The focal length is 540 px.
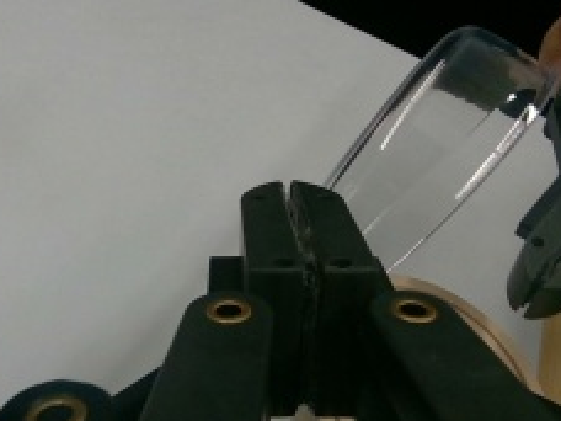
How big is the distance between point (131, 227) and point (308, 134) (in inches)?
6.63

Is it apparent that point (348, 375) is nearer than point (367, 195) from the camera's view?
Yes

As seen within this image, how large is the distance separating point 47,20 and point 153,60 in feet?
0.29

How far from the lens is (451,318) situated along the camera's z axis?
7.6 cm

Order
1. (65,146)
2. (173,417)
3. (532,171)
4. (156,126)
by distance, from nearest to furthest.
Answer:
(173,417), (65,146), (156,126), (532,171)

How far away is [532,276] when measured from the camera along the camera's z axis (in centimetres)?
15.0

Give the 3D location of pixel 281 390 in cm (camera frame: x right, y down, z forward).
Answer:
(0.0, 2.9, 8.5)

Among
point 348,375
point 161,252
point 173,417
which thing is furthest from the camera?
point 161,252

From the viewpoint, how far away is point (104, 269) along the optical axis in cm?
26.4

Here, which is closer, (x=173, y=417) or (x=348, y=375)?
(x=173, y=417)

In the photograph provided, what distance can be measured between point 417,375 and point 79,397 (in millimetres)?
39

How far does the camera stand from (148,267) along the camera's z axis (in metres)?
0.27

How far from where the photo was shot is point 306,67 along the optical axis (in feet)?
1.57

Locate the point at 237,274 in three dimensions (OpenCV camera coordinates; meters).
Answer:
(-0.008, 0.011, 0.092)

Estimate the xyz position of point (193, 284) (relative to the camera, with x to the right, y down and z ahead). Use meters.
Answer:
(-0.046, 0.039, 0.274)

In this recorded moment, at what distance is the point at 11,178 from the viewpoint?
28.8 centimetres

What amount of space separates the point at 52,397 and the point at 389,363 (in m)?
0.04

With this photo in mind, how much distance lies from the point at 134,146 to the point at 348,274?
0.28m

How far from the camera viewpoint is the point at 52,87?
0.36 metres

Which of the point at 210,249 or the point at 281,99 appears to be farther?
the point at 281,99

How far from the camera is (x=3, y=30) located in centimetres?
38.8

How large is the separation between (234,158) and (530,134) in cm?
29.6

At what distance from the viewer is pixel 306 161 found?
0.38 metres
